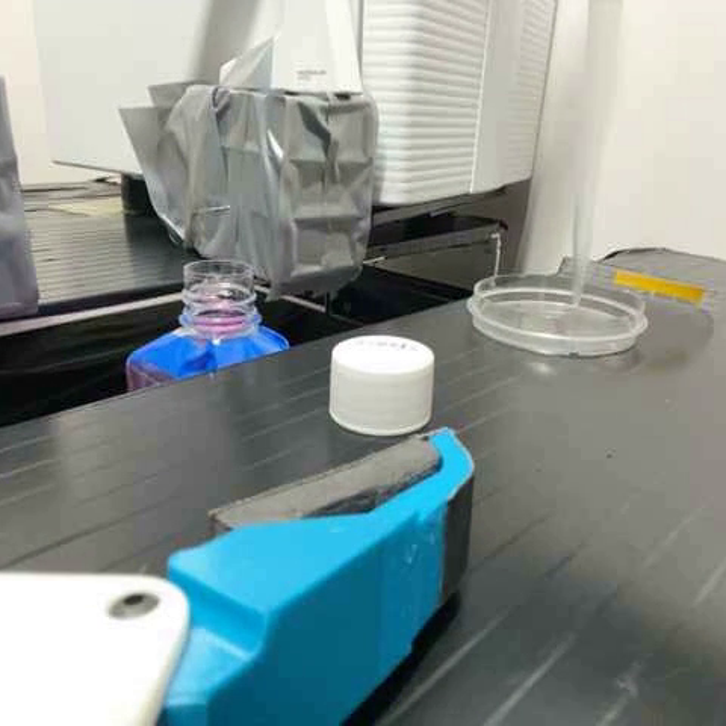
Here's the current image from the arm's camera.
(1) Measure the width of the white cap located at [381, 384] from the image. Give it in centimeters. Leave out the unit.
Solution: 3.9
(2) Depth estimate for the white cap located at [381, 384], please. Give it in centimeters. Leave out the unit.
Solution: 23.4
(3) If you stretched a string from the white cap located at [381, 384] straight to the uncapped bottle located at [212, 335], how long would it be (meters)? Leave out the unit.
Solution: 0.116
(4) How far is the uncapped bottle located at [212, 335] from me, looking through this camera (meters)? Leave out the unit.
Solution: 0.315
